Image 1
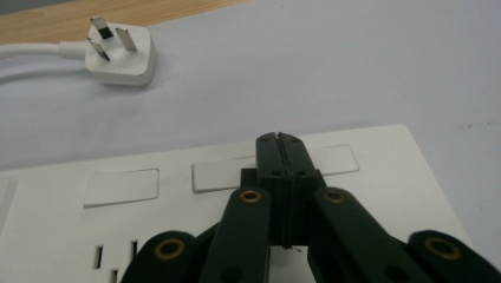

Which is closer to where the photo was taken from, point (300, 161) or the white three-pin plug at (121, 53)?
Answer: point (300, 161)
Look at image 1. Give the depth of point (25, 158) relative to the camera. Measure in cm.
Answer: 14.3
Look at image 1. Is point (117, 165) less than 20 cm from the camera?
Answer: Yes.
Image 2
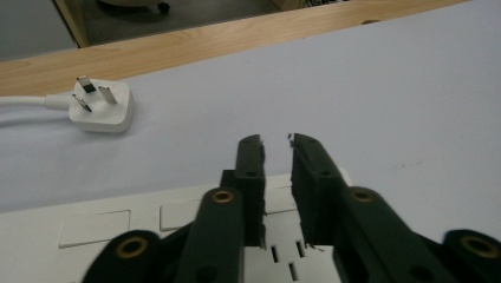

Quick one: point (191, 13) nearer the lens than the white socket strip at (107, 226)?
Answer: No.
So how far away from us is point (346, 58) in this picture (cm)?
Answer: 27.1
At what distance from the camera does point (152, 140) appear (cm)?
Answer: 18.7
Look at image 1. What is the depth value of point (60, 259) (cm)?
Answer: 9.4
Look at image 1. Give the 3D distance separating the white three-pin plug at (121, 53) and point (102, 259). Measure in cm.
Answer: 11.7
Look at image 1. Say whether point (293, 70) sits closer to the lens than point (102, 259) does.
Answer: No.
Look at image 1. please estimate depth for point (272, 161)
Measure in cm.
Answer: 8.5
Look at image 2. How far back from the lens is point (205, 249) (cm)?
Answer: 5.3
